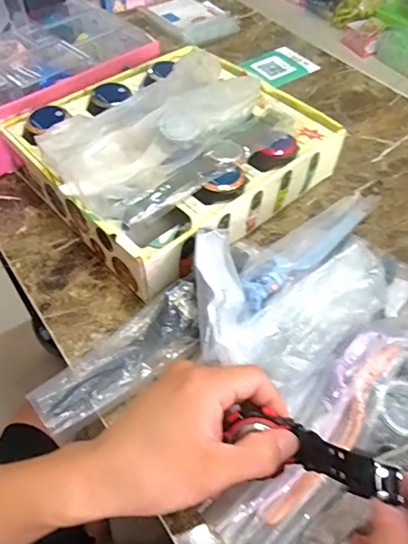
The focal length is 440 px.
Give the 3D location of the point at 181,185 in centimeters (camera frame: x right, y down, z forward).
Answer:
(-2.1, -8.1, 40.9)

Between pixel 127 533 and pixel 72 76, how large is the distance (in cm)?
87.9

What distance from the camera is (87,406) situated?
1.097 feet

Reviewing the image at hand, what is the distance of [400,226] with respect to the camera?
476 mm

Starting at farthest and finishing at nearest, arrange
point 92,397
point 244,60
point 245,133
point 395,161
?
point 244,60 > point 395,161 > point 245,133 > point 92,397

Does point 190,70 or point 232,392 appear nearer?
point 232,392

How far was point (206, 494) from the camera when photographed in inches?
10.22

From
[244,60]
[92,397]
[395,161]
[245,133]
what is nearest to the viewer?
[92,397]

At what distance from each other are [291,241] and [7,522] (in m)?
0.314

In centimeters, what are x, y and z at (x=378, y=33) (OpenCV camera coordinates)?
(88.3, -120.6, 222.3)

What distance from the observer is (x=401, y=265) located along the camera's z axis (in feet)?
1.433

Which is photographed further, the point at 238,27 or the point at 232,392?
the point at 238,27

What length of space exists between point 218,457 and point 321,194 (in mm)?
340

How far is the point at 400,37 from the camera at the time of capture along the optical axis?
215.6cm

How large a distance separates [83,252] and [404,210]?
35.3 cm

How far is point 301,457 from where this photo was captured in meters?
0.289

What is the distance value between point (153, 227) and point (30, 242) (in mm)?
140

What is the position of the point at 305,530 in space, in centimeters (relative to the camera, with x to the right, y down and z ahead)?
(6.7, 17.0, 28.7)

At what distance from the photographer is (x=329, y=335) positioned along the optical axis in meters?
0.331

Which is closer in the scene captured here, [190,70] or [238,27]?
[190,70]

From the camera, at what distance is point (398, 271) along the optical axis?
43.1 centimetres

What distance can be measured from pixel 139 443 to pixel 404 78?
2.392 metres

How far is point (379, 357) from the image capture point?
1.062 ft
